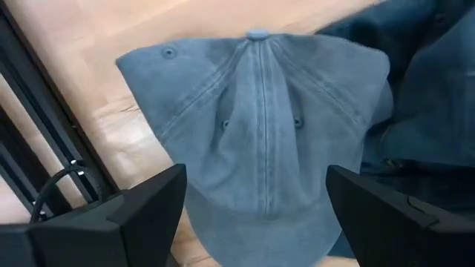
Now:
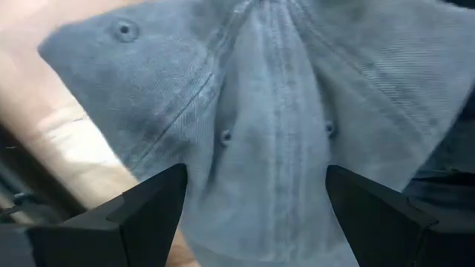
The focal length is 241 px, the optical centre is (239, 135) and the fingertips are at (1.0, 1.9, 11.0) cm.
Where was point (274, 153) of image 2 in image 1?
[256, 129]
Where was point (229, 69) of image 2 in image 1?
[231, 81]
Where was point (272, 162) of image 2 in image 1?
[255, 135]
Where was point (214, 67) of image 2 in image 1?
[219, 78]
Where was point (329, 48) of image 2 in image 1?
[298, 70]
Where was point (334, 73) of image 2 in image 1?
[299, 84]
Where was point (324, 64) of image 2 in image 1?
[294, 80]
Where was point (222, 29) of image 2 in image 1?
[229, 57]
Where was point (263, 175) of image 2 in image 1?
[248, 146]
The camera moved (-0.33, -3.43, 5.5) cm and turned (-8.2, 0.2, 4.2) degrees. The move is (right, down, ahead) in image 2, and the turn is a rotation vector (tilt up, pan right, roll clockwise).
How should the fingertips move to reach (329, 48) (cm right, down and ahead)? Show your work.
Same point in image 1: (298, 70)
Lens distortion: small
Without the rotation = (298, 70) rotated by (8.2, -0.2, -4.2) degrees = (294, 27)
Disparity in x = 294 − 329 = -35 px
Pixels from centre = 294 − 239 = 55 px
Depth = (focal length × move right − pixels from centre × move ahead) / disparity = (241 × (-0.33) − 55 × 5.5) / (-35) = (-79.53 − 302.5) / (-35) = -382.03 / (-35) = 10.9 cm
Right of the camera = (x − centre x) × depth / focal length = (329 − 239) × 10.9 / 241 = 4.1 cm
Down from the camera = (y − centre y) × depth / focal length = (48 − 135) × 10.9 / 241 = -3.9 cm
Offset = (right, down, depth) − fingertips = (4.1, -3.9, 10.9) − (1.0, 1.9, 11.0) = (3.1, -5.8, -0.1) cm
Between the fingers? no
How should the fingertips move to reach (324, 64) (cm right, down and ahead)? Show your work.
Same point in image 1: (294, 80)
Lens distortion: small
Without the rotation = (294, 80) rotated by (8.2, -0.2, -4.2) degrees = (290, 38)
Disparity in x = 290 − 324 = -34 px
Pixels from centre = 290 − 239 = 51 px
Depth = (focal length × move right − pixels from centre × move ahead) / disparity = (241 × (-0.33) − 51 × 5.5) / (-34) = (-79.53 − 280.5) / (-34) = -360.03 / (-34) = 10.6 cm
Right of the camera = (x − centre x) × depth / focal length = (324 − 239) × 10.6 / 241 = 3.7 cm
Down from the camera = (y − centre y) × depth / focal length = (64 − 135) × 10.6 / 241 = -3.1 cm
Offset = (right, down, depth) − fingertips = (3.7, -3.1, 10.6) − (1.0, 1.9, 11.0) = (2.7, -5.0, -0.4) cm
Between the fingers? no
